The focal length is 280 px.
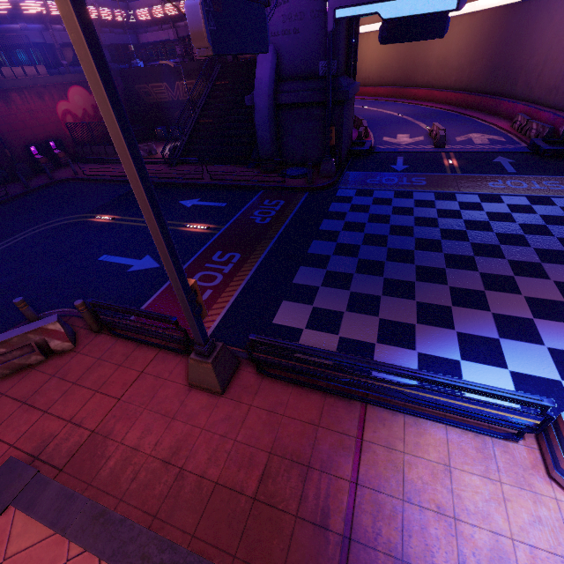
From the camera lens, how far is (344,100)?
15180 mm

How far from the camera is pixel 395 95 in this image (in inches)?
1549

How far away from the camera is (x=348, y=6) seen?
38.9 ft

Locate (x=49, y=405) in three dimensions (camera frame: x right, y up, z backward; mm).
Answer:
(-5021, -2677, -6098)

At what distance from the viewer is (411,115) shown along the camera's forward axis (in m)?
29.2

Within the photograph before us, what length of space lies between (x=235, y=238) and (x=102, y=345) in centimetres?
619

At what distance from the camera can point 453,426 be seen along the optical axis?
16.7 feet

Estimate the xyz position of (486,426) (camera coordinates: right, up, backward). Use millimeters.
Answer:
(3670, -2581, -5051)

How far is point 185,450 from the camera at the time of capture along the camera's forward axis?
16.9 feet

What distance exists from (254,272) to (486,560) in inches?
316

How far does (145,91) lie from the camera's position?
91.4 ft

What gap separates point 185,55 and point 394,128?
73.5 feet

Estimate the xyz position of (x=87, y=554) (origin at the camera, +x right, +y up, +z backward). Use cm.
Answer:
(-285, -399, -413)

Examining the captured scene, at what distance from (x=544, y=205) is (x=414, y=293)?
28.1ft

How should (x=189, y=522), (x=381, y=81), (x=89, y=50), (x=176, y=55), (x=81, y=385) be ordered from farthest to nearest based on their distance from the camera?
(x=381, y=81) → (x=176, y=55) → (x=81, y=385) → (x=189, y=522) → (x=89, y=50)

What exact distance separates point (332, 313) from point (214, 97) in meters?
23.2

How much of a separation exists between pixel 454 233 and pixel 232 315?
875 centimetres

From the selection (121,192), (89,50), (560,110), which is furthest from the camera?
(560,110)

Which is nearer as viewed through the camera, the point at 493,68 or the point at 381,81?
the point at 493,68

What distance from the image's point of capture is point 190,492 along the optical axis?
15.2 feet

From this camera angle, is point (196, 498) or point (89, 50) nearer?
point (89, 50)

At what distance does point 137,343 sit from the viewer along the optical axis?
731 cm
